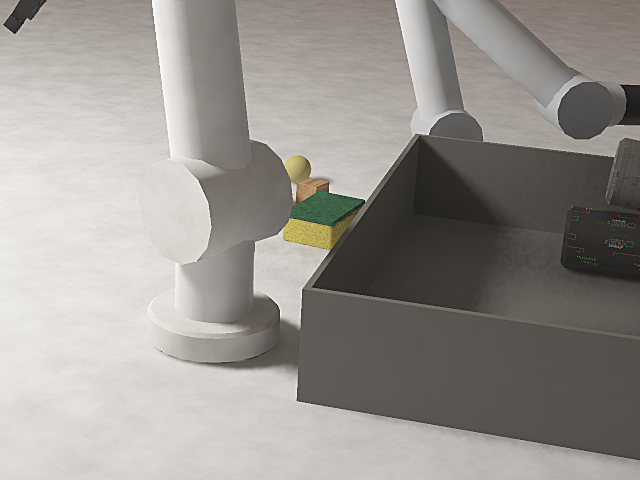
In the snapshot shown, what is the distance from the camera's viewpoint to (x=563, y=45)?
299.2 centimetres

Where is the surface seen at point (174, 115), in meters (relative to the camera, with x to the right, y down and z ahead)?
(-0.146, -0.125, 1.195)

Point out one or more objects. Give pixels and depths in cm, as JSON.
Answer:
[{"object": "sponge", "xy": [321, 219], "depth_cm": 155.7}]

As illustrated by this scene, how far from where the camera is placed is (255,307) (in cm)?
129.2

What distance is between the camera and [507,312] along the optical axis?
1.395 meters

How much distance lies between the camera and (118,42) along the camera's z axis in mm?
2743

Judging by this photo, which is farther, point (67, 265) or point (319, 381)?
point (67, 265)

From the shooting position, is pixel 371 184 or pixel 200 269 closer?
pixel 200 269

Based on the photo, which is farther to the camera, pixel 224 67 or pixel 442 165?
pixel 442 165

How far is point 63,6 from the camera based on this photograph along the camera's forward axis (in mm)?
3141

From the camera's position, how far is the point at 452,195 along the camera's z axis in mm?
1684

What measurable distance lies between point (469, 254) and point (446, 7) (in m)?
0.359

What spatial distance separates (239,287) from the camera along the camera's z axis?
1.247 metres

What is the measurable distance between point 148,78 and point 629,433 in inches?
61.35

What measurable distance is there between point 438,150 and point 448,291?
29.1 cm

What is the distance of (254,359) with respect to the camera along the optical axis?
4.109 feet

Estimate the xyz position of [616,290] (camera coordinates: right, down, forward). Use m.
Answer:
(0.368, 0.063, 1.477)

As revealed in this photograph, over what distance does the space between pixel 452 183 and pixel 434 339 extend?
1.962 feet
